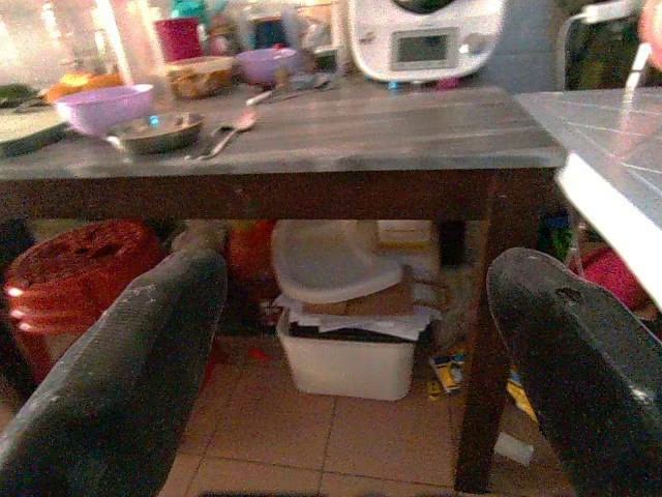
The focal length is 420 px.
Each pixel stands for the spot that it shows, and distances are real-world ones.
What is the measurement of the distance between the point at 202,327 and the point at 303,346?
2.832 feet

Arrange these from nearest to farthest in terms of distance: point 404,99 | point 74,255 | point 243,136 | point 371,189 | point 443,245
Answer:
point 371,189, point 243,136, point 404,99, point 74,255, point 443,245

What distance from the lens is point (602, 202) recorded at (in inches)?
13.92

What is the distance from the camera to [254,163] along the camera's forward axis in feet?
1.56

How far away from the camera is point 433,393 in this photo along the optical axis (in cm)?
99.3

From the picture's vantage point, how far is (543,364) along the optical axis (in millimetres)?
79

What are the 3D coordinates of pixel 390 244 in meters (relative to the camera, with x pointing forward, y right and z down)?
(1.063, 0.140, -0.006)

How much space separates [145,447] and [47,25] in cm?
127.8

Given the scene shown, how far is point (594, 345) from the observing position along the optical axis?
6.6 cm

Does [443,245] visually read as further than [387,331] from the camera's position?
Yes

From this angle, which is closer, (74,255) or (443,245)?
(74,255)

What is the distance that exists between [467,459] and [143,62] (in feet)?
3.03

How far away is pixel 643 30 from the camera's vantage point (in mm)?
605

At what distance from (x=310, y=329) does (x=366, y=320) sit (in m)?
0.13

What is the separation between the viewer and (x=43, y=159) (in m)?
0.57

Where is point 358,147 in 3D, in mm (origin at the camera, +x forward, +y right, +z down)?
(484, 27, -114)

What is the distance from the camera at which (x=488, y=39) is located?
2.363 feet

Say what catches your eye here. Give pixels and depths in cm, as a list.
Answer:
- grey wooden side table (311, 136): 54.0 cm
